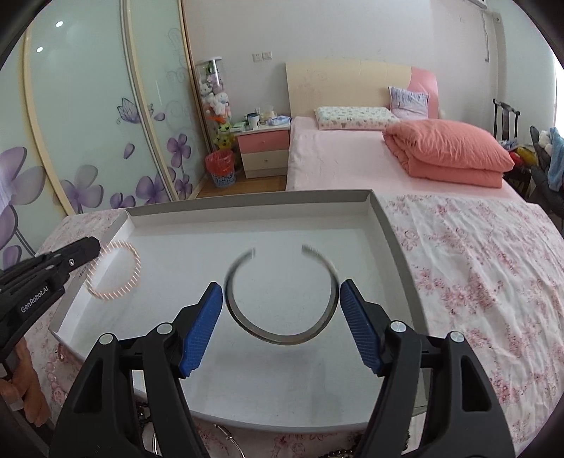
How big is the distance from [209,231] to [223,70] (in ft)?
6.570

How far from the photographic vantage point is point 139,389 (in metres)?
0.100

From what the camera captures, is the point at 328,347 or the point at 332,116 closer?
the point at 328,347

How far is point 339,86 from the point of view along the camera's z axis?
1.558 meters

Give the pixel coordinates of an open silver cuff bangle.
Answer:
[282, 331]

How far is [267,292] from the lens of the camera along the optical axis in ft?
0.566

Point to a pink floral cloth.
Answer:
(476, 254)

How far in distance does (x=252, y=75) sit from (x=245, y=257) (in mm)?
2008

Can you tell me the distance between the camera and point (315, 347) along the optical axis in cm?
13.2

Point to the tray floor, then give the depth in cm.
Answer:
(246,232), 23.1 cm

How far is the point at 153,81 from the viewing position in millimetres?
1085

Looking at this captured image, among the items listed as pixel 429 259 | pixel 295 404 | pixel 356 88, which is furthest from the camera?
pixel 356 88

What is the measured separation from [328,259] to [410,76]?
7.140 feet

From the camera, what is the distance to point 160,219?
25.5 centimetres

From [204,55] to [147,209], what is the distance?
2076 mm

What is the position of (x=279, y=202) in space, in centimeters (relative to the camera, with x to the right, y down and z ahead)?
(-0.2, -2.8, 23.3)

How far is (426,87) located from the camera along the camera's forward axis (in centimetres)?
137.9

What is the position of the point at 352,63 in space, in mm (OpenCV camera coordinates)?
(617, -1434, 1418)

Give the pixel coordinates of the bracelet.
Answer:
(114, 271)

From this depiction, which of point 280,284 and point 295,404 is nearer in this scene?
point 295,404

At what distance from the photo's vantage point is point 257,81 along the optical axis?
5.403 feet
